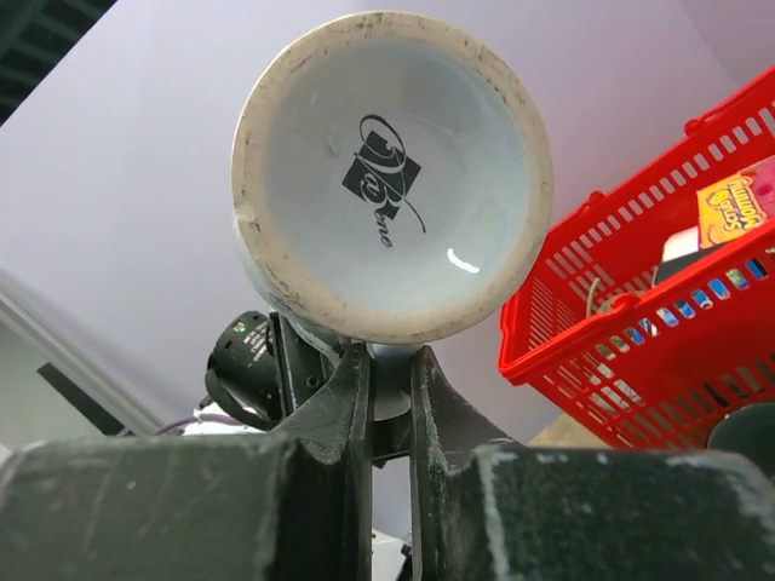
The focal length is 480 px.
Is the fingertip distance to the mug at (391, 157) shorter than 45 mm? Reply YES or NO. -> NO
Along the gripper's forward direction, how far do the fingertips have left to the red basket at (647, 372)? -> 16.0 cm forward.
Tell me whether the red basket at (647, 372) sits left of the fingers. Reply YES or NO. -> NO
